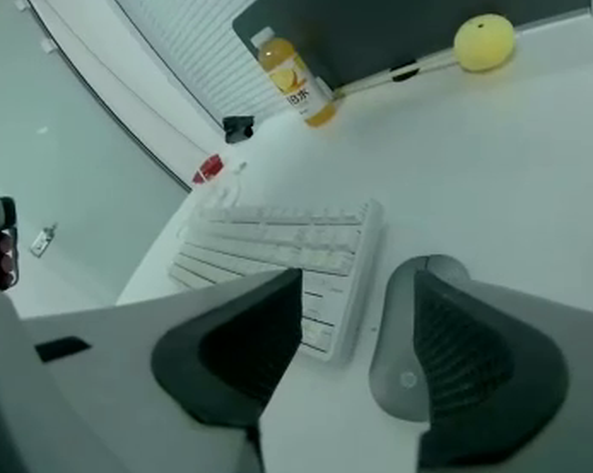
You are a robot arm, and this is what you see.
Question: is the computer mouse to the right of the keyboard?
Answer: yes, it's on the right

Question: Distance of the spot at pixel column 149, row 82 from the lens in centimeters? Just the number.
Answer: 153.1

Question: Using depth, how far is the white keyboard near column 284, row 231 from the spot at pixel column 581, row 94 in centimeters? Just the number.
Answer: 33.3

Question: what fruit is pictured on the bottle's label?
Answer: lemon

Question: is the spot at pixel column 125, row 214 behind the white keyboard near column 284, row 231 depth-wise
Answer: Yes.

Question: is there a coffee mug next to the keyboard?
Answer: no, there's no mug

